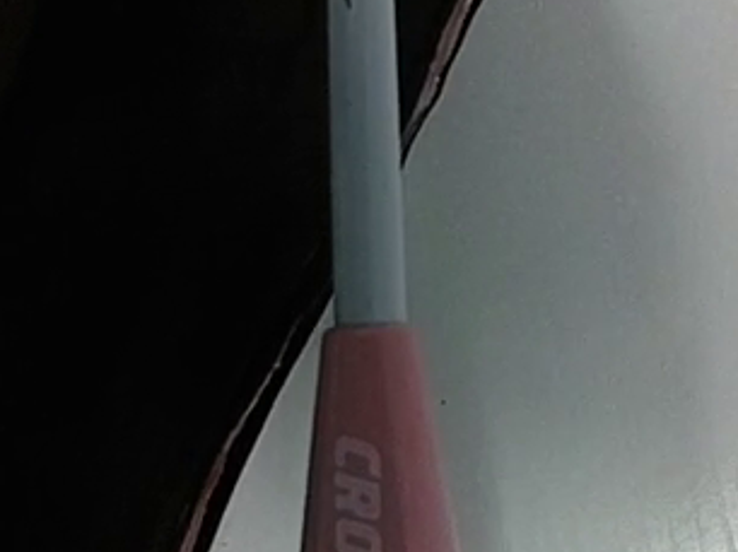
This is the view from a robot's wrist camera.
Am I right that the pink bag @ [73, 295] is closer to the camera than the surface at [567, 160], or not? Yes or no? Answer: Yes
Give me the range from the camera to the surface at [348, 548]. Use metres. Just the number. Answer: 0.070
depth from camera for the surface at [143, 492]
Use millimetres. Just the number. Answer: 156
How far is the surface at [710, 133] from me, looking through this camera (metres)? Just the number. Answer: 0.170
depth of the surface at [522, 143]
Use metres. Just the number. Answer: 0.184
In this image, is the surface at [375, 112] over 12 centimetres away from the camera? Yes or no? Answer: No
